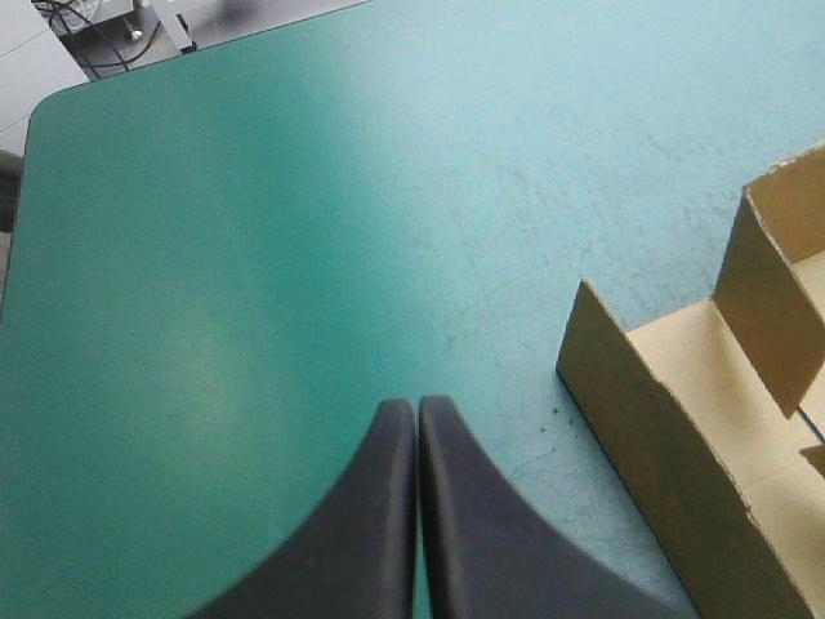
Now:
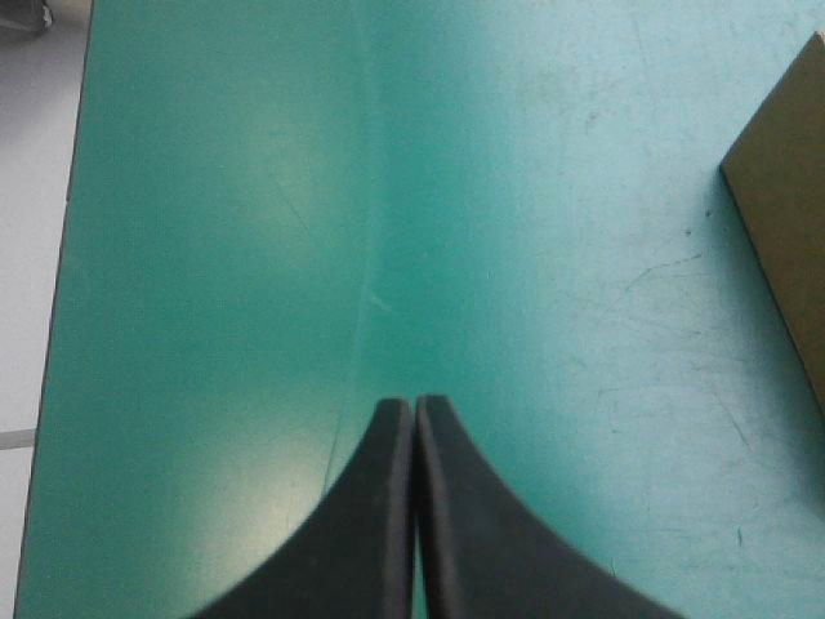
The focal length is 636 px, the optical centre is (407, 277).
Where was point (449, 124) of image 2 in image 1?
[332, 360]
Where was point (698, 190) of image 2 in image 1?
[543, 392]
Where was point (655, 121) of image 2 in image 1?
[500, 338]
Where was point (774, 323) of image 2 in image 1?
[625, 502]
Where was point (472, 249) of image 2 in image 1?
hidden
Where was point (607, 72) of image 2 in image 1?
[456, 302]
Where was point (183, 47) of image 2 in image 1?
[89, 319]
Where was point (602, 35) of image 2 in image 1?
[447, 273]
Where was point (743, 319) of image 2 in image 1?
[600, 502]
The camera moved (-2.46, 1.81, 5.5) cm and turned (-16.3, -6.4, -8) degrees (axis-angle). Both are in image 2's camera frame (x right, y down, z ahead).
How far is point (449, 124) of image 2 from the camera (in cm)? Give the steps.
In image 1: (332, 360)
Lens distortion: small
Corrected for the turn = (332, 360) rotated by (16.3, 6.4, 8) degrees = (405, 172)
Shift in y = 172 − 124 = 48 px
Pixels from centre = 172 − 277 = -105 px
Depth = (focal length × move down − pixels from centre × move ahead) ÷ shift = (636 × 1.81 − (-105) × 5.5) ÷ 48 = (1151.16 − (-577.5)) ÷ 48 = 1728.66 ÷ 48 = 36.0 cm
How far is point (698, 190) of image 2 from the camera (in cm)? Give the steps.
In image 1: (543, 392)
Lens distortion: small
Corrected for the turn = (543, 392) rotated by (16.3, 6.4, 8) degrees = (612, 234)
Shift in x = 612 − 698 = -86 px
Pixels from centre = 612 − 407 = 205 px
Depth = (focal length × move right − pixels from centre × move ahead) ÷ shift = (636 × (-2.46) − 205 × 5.5) ÷ (-86) = (-1564.56 − 1127.5) ÷ (-86) = -2692.06 ÷ (-86) = 31.3 cm
